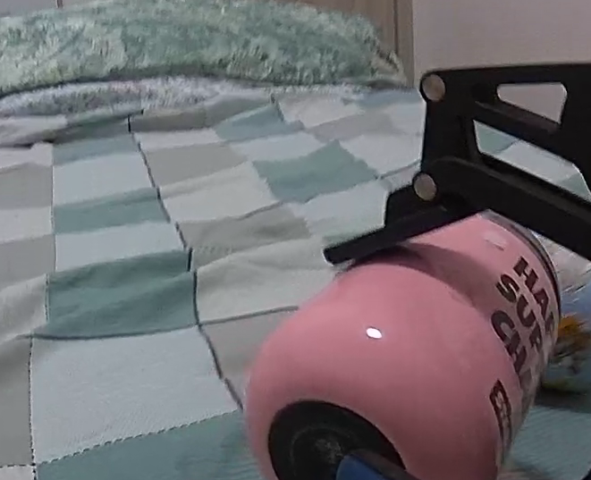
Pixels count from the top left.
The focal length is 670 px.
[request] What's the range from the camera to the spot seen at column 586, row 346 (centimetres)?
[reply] Roughly 29.9 cm.
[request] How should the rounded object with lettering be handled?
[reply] Grip it gently but firmly around its body, since its smooth, curved surface could slip or roll.
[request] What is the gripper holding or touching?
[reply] The gripper is touching a rounded pink container with dark lettering on it.
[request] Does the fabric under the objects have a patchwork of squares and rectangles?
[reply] Yes, the fabric has a patchwork of squares and rectangles.
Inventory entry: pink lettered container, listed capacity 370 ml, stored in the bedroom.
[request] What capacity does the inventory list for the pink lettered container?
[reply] The inventory lists its capacity as 370 ml.
